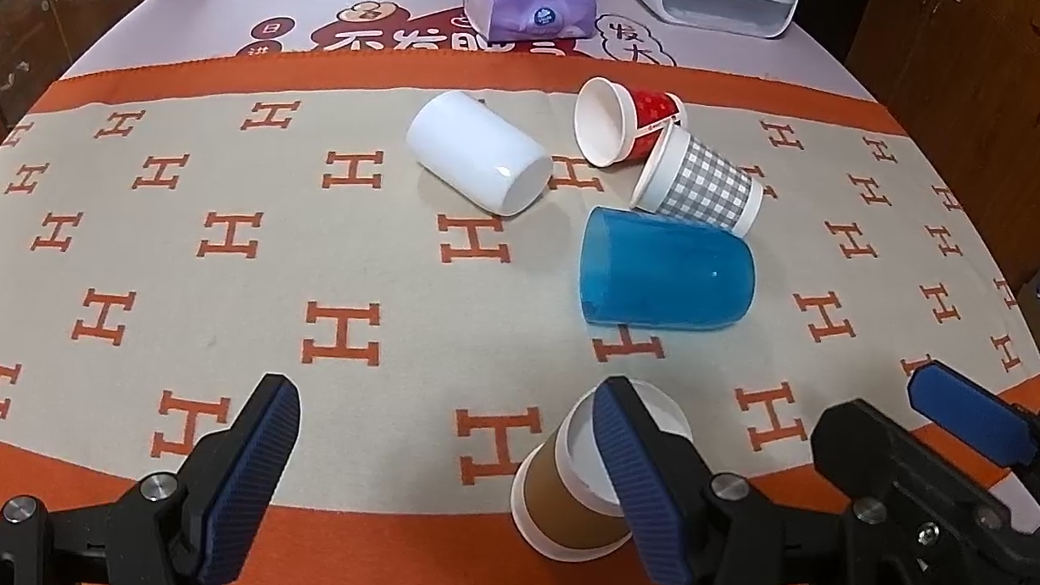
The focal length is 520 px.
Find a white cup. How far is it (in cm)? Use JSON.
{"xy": [468, 145], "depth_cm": 36.1}
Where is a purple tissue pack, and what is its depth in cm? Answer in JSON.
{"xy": [534, 3], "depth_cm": 55.1}
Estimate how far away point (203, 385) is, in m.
0.281
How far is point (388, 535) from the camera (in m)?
0.232
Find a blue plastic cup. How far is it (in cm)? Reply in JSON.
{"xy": [647, 271], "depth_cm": 28.3}
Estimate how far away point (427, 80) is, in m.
0.506
